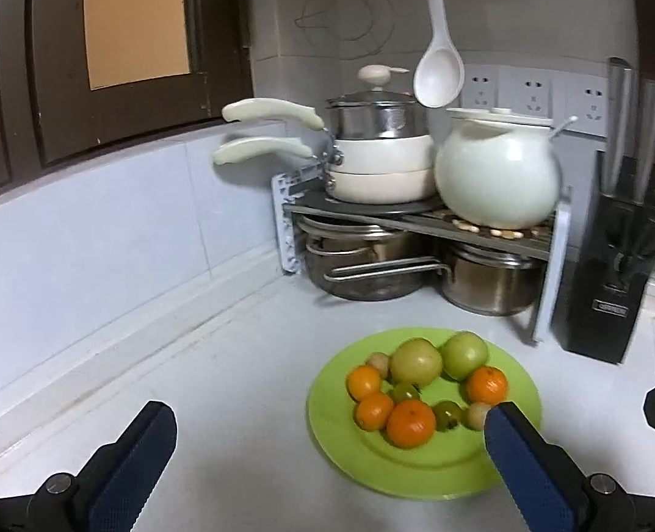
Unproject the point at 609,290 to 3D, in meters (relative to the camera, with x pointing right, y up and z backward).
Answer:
(0.312, -0.020, -0.330)

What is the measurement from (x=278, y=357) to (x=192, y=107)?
1.235ft

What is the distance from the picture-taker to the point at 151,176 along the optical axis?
409 millimetres

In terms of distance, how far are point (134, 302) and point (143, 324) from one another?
3.0cm

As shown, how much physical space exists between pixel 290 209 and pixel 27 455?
47.2 cm

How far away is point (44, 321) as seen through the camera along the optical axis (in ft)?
1.074

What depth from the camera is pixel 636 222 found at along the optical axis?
0.881 ft

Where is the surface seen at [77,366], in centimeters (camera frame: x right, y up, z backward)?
(-29.1, -11.1, -35.4)

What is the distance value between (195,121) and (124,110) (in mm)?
116

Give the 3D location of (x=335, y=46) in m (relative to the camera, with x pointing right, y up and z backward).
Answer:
(0.011, 0.342, -0.512)

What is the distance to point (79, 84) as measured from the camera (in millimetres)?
353

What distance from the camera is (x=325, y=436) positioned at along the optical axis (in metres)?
0.290

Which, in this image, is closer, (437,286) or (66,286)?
(66,286)

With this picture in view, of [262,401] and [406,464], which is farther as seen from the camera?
[262,401]

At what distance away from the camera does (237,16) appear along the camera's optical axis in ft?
1.643

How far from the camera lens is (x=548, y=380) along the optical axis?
0.340 m

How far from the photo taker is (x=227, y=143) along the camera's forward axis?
19.03 inches

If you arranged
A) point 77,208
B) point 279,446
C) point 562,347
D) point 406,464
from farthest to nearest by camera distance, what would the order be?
point 562,347 → point 77,208 → point 279,446 → point 406,464

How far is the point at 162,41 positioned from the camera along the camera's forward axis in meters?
0.437

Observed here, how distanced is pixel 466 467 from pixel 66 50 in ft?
2.009

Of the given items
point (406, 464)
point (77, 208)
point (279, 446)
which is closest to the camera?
point (406, 464)

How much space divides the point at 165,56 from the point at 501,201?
1.599 ft

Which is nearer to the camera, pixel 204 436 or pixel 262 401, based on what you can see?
pixel 204 436
